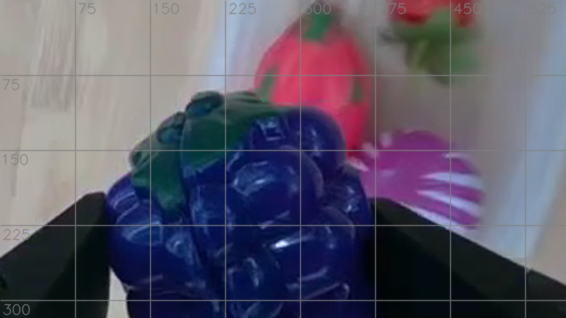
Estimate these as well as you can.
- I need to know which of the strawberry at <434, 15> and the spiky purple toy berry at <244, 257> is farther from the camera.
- The strawberry
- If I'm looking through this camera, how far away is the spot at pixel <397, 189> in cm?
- About 21.6 cm
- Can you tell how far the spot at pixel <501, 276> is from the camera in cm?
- About 7.8 cm
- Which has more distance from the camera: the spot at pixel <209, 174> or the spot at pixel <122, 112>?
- The spot at pixel <122, 112>
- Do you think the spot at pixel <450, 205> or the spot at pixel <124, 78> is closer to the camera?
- The spot at pixel <450, 205>
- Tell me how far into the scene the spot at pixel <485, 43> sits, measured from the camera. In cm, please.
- About 24.2 cm
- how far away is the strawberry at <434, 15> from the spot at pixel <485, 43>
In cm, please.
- About 4.0 cm
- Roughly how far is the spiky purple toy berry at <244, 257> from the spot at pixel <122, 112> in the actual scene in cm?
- About 21.8 cm
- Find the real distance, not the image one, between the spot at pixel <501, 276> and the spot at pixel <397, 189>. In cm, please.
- About 13.8 cm
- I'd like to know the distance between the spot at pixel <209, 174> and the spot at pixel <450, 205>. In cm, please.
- About 14.2 cm
